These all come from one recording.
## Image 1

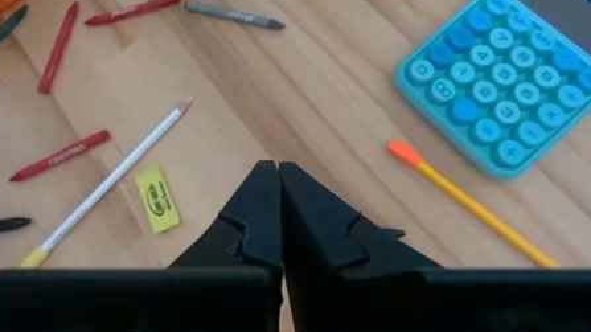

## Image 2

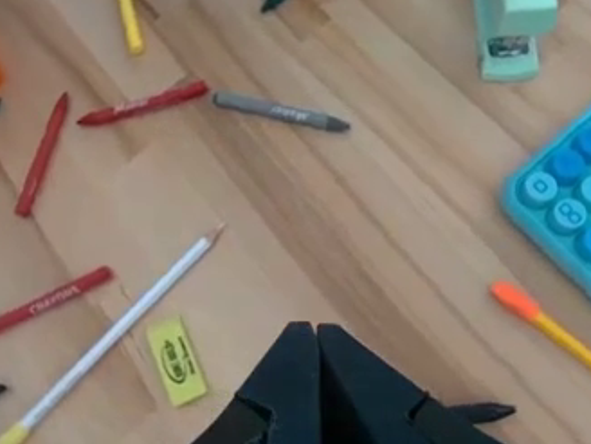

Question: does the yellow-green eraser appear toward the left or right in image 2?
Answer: left

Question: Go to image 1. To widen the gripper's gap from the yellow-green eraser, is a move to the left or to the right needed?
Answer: right

